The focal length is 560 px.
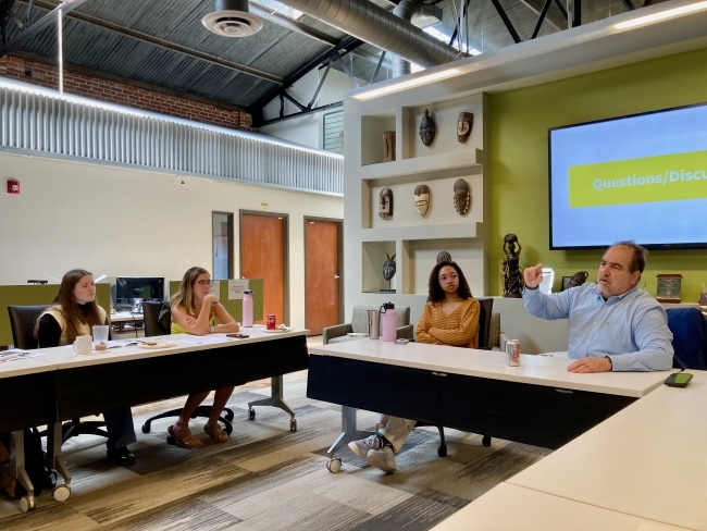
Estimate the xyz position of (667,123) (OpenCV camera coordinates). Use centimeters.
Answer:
(229, -104, 411)

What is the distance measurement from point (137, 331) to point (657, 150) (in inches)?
208

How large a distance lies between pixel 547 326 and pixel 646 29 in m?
2.30

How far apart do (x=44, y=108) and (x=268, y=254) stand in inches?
139

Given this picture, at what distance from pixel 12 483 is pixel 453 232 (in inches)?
148

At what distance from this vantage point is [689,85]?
13.5ft

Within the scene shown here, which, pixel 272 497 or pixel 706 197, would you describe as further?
pixel 706 197

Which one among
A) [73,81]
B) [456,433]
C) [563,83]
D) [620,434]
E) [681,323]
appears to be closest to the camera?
[620,434]

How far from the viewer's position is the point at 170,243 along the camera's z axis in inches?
279

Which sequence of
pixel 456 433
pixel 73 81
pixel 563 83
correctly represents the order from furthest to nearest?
pixel 73 81, pixel 563 83, pixel 456 433

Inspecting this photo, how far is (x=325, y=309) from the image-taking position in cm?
919

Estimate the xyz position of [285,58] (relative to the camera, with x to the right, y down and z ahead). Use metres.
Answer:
(-1.02, -3.11, 8.47)

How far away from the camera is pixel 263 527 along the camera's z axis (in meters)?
2.51

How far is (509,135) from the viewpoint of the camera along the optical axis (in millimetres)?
5059

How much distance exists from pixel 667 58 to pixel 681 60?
0.10 meters

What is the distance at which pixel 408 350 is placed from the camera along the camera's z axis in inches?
115

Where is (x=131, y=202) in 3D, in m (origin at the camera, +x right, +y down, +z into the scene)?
(-2.63, -0.74, 6.67)

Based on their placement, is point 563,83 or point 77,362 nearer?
point 77,362

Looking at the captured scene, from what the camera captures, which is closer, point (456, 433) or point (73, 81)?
point (456, 433)

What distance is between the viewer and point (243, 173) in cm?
760

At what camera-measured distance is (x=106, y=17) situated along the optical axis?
6.72 metres

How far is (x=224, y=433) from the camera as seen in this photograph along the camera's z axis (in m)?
3.78

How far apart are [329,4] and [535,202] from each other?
8.03ft
